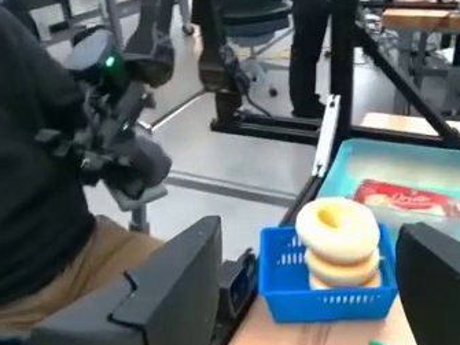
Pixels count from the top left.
**Are my finger tips less than 59 centimetres off from the basket at <297, 304>? (Y/N)**
Y

